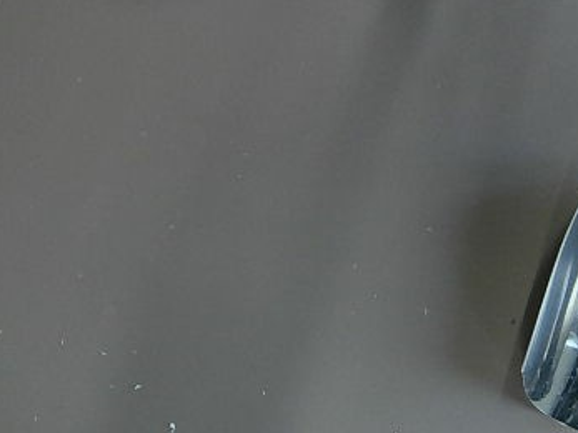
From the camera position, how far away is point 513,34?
41.1 cm

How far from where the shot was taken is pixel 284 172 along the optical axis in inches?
16.23

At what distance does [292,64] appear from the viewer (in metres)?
0.417

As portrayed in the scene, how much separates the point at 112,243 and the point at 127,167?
0.041 meters

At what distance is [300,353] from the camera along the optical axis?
403mm

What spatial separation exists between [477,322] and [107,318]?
192mm

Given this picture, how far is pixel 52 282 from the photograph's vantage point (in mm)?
415

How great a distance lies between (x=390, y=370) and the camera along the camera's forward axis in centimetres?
40.0

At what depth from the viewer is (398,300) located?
403mm

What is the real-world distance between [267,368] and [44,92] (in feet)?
0.627

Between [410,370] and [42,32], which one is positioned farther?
[42,32]

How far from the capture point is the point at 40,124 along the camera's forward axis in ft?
1.386

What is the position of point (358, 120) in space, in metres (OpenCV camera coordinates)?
(0.038, -0.052, 0.412)

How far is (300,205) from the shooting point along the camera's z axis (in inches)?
16.15

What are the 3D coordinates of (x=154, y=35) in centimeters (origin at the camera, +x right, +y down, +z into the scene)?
(-7.4, -9.9, 42.3)

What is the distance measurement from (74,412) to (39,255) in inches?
3.25

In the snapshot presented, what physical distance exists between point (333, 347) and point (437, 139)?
0.123 meters

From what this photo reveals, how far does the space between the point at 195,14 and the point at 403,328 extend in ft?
0.670

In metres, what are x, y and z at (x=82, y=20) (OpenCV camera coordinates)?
(-0.114, -0.108, 0.426)
